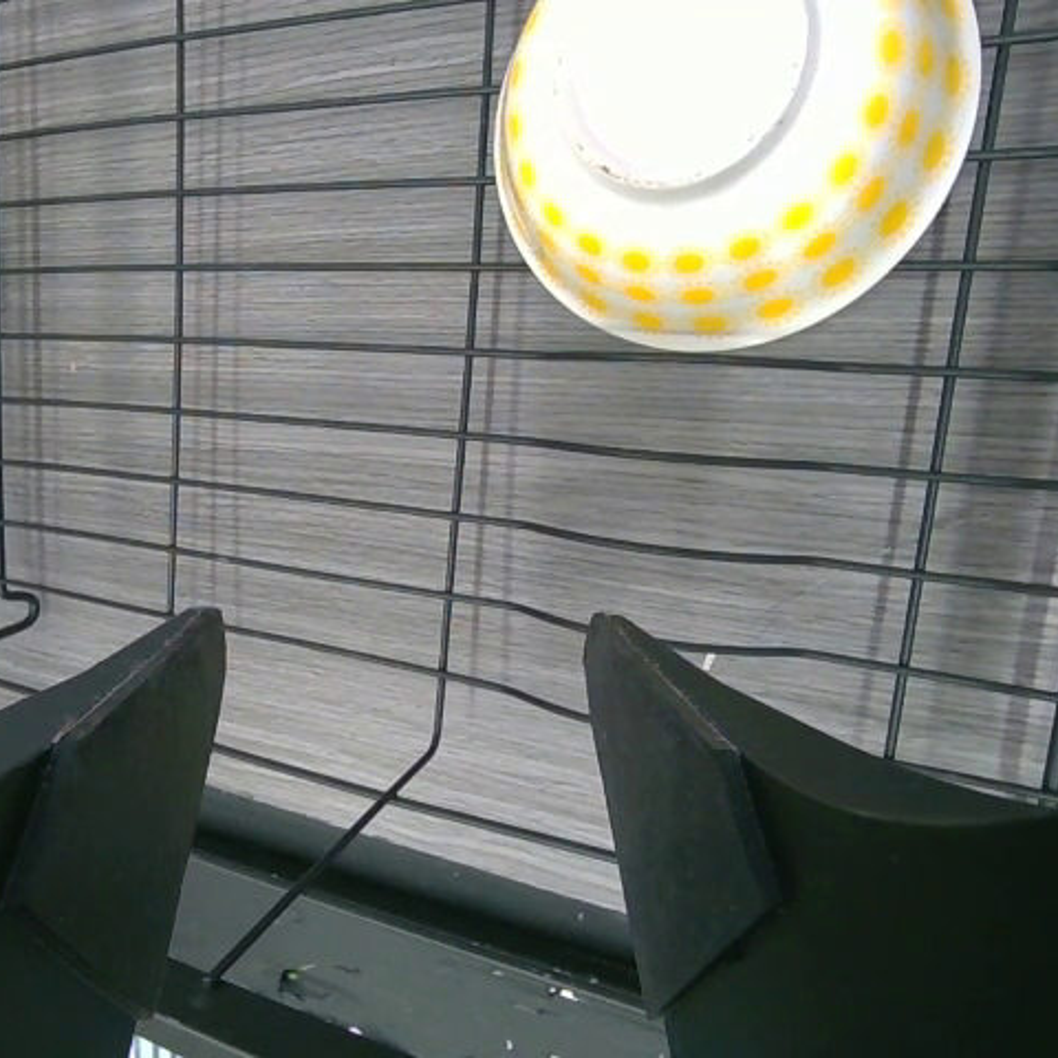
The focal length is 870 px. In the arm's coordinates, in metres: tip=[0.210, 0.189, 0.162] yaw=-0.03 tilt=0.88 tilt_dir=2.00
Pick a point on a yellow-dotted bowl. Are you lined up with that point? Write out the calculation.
Yellow-dotted bowl: pixel (717, 166)
Going straight down, the gripper lands at: (594, 550)
Gap right in the image ≈ 0.038 m
Gap up in the image ≈ 0.092 m
Image right, in the arm's axes = (cos(yaw), sin(yaw)) = (cos(-0.03), sin(-0.03)) = (1.000, -0.030)
Image up, in the arm's axes = (-sin(yaw), cos(yaw)) = (0.030, 1.000)
Move = gap right × image right + gap up × image up = 0.038 × (1.000, -0.030) + 0.092 × (0.030, 1.000) = (0.041, 0.091) m
New position = tip + move = (0.210, 0.189) + (0.041, 0.091) = (0.251, 0.280) m
Length of the move = √(0.041² + 0.091²) = 0.100 m
Lined up (within 0.02 m)? 0.100 ≥ 0.02, so no
